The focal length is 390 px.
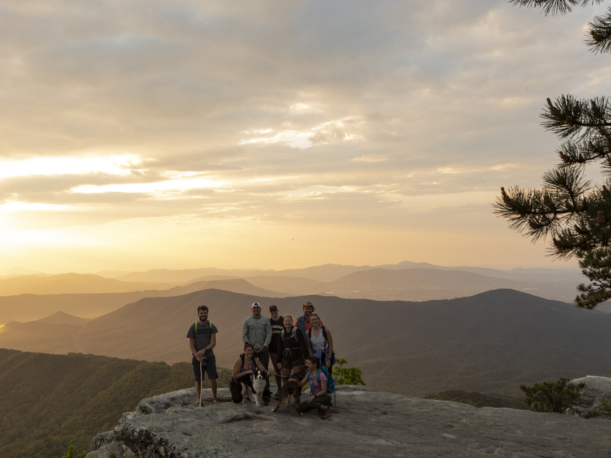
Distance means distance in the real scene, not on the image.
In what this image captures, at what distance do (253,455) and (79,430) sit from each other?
6595 cm

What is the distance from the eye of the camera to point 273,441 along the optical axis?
8.52 meters

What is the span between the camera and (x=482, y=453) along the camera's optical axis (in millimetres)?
8892

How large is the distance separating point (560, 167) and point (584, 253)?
1.41 meters

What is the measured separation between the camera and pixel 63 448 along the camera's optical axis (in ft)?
158

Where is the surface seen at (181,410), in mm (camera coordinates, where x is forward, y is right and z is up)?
(10434, -3493, -5053)

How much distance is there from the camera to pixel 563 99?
676cm

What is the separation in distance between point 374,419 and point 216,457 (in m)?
4.91

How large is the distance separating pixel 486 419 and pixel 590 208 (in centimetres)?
817

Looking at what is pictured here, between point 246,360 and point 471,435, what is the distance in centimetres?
603

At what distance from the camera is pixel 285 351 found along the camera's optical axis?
10334 mm

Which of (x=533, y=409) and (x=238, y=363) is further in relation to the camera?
(x=533, y=409)

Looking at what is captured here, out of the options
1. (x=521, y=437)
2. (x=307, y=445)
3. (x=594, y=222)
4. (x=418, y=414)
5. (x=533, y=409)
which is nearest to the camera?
(x=594, y=222)

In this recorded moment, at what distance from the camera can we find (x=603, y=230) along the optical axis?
6.17 m

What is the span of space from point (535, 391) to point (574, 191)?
15.6 meters

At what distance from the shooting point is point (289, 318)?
10536mm

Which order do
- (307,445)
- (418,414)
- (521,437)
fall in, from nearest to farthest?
(307,445) → (521,437) → (418,414)

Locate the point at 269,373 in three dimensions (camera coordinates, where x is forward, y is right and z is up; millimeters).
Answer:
(10951, -1093, -4129)

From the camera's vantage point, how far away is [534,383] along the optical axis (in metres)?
19.2

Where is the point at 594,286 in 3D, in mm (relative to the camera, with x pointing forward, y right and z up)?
(14859, 10181, -2077)

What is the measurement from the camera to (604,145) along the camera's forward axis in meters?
6.72

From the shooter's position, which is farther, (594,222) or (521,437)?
(521,437)

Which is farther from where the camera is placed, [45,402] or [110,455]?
[45,402]
